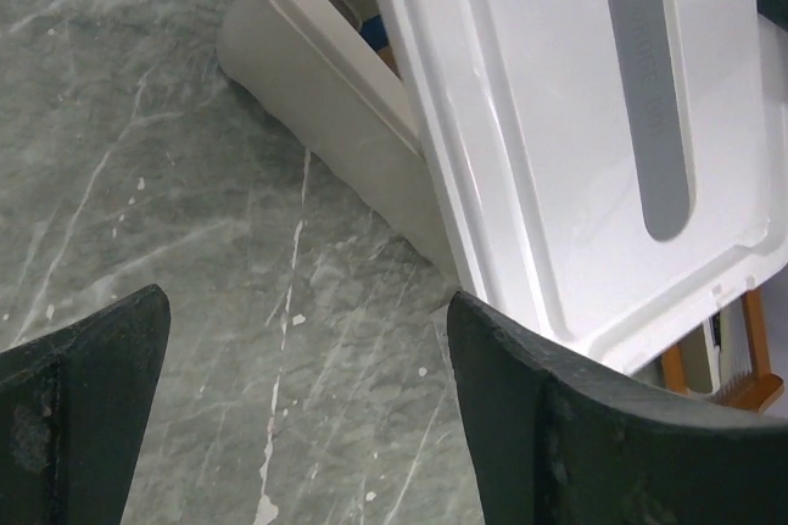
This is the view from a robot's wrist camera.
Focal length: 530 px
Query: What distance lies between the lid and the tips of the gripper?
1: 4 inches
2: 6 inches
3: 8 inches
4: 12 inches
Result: 2
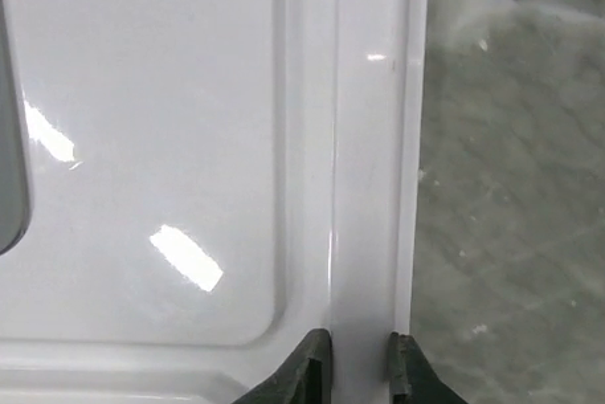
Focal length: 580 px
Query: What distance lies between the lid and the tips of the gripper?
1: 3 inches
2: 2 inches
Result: 1
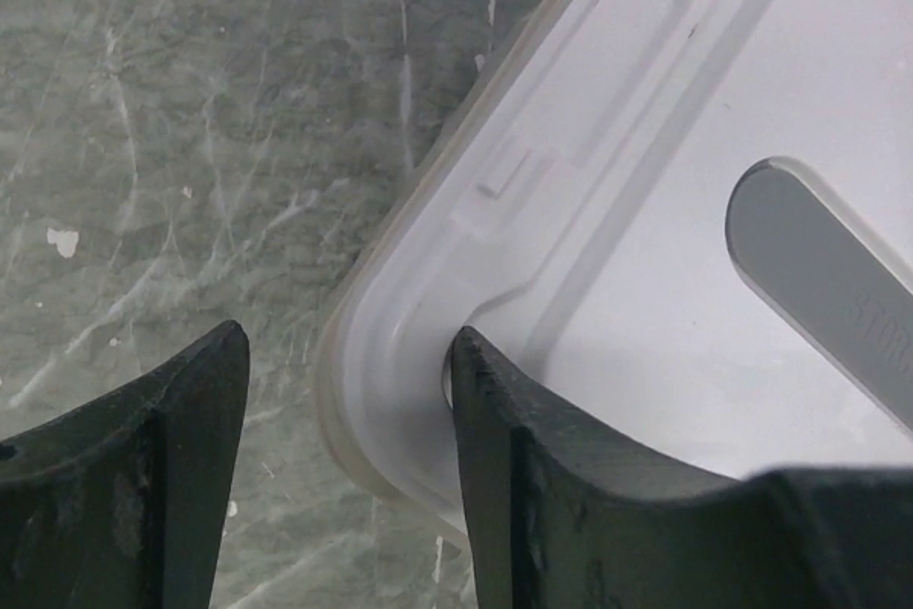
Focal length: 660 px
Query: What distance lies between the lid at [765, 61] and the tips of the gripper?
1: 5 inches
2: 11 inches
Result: 1
